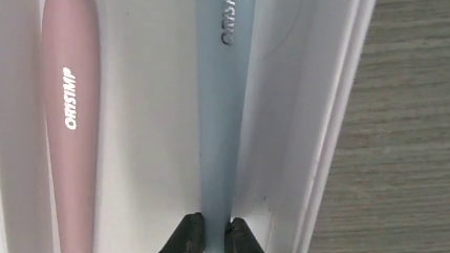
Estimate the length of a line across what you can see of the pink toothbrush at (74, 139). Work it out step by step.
Actual size ≈ 1.5 cm
Opposite edges: (48, 139), (97, 139)
Size in the image = 97 − 48 = 49 px
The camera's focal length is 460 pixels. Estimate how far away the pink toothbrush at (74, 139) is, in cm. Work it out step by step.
Depth = focal length × actual size / size in the image = 460 × 1.5 / 49 = 14.1 cm
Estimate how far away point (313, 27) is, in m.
0.130
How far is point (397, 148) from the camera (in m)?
0.146
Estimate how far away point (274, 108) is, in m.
0.141
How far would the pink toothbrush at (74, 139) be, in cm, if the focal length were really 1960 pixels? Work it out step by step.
Depth = focal length × actual size / size in the image = 1960 × 1.5 / 49 = 60.0 cm
